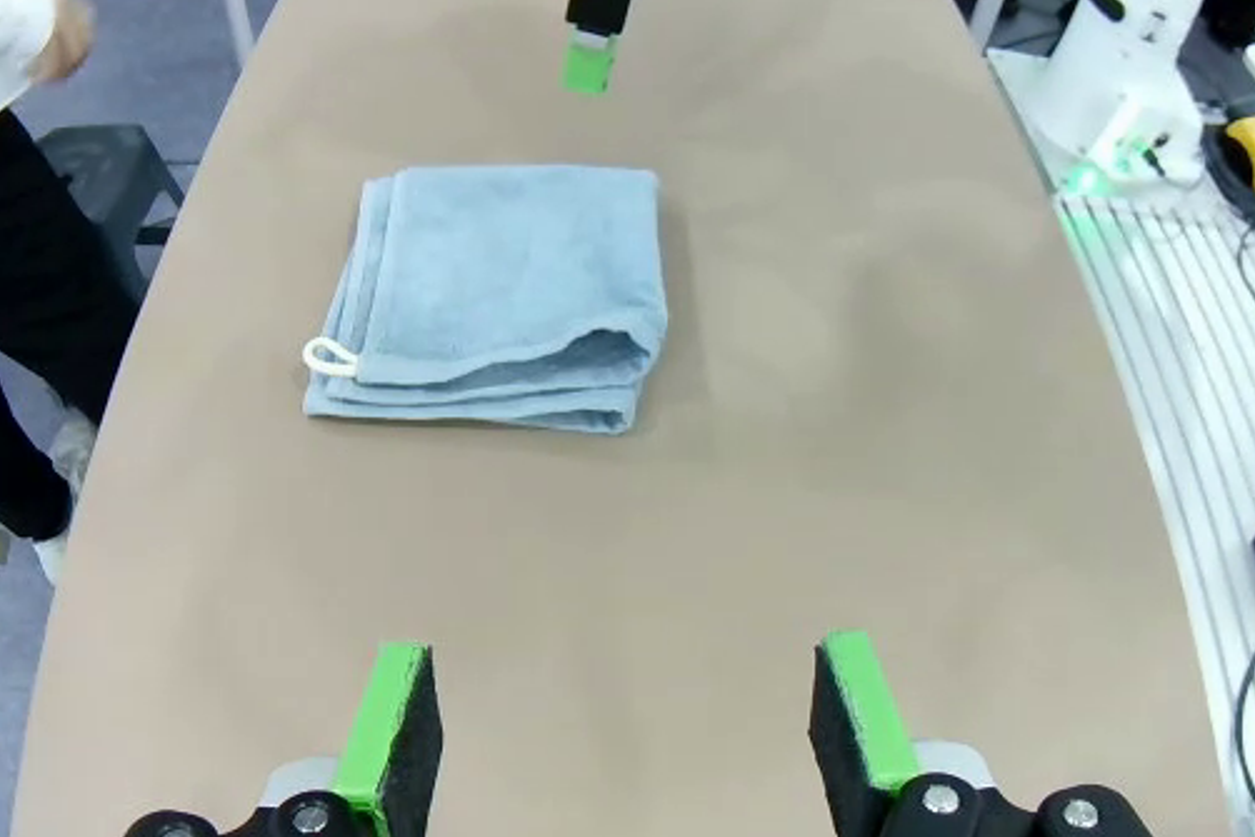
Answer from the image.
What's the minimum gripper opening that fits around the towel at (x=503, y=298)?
Around 18.9 cm, I'd say.

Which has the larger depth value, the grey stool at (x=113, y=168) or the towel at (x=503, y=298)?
The grey stool, it's more distant.

